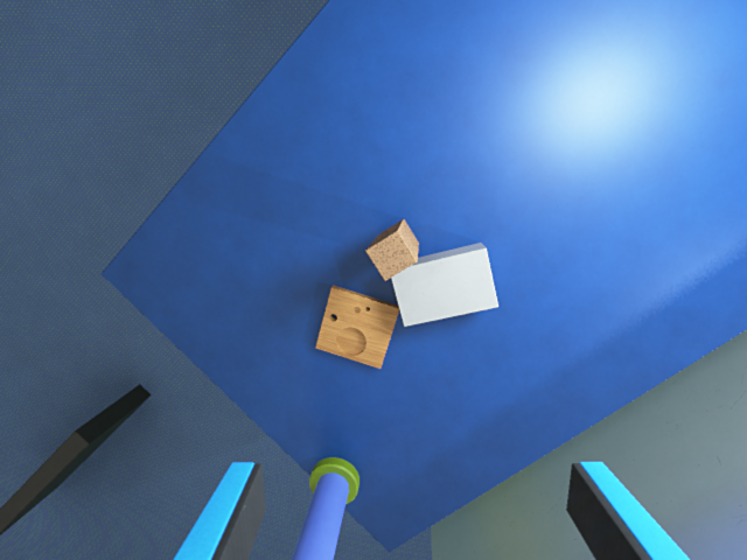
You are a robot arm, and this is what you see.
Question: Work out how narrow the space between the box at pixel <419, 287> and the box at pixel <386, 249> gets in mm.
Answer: 8 millimetres

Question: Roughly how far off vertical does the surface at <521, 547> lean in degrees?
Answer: 0°

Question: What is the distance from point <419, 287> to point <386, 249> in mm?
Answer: 122 millimetres

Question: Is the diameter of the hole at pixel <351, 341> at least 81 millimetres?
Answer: no

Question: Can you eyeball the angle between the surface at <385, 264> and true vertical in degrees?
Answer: 90°

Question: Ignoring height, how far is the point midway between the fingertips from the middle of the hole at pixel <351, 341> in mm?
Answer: 200 millimetres

